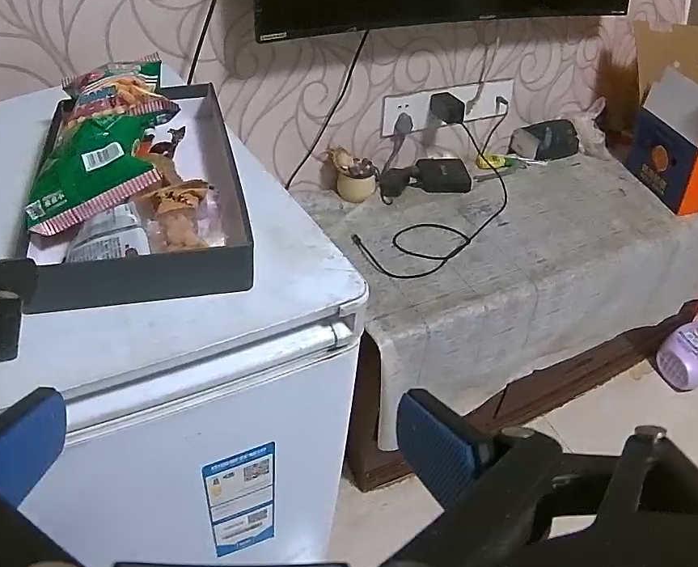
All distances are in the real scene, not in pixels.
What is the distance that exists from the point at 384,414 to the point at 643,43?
3.351 ft

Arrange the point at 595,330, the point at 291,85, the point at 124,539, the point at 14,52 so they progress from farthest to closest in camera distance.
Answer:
the point at 595,330 > the point at 291,85 > the point at 14,52 > the point at 124,539

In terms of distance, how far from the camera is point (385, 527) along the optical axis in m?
1.179

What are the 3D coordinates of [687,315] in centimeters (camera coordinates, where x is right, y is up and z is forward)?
(100.0, -10.0, 156.4)

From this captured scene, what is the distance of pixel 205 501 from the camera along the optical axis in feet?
1.630

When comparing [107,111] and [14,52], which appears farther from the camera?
[14,52]

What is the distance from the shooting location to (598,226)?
46.05 inches

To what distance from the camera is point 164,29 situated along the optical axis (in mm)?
846

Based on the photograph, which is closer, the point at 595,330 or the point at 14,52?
the point at 14,52

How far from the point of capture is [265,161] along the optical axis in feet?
3.581

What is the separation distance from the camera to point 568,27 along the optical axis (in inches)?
49.15

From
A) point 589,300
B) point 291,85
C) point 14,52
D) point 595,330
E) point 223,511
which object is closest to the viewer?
point 223,511

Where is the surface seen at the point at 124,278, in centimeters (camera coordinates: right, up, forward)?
(-15.4, 0.3, 39.5)

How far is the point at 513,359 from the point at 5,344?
3.480ft

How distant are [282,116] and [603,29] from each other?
0.870 m

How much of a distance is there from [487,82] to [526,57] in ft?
0.396

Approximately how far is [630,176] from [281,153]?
83.9 cm

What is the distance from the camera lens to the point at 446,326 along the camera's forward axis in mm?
950

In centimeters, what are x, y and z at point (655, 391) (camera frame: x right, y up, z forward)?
(85.1, -29.6, 148.5)

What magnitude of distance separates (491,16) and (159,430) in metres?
0.956

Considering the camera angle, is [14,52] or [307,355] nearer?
[307,355]

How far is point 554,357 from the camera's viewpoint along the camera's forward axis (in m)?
1.207

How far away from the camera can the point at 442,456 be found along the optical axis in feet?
0.377
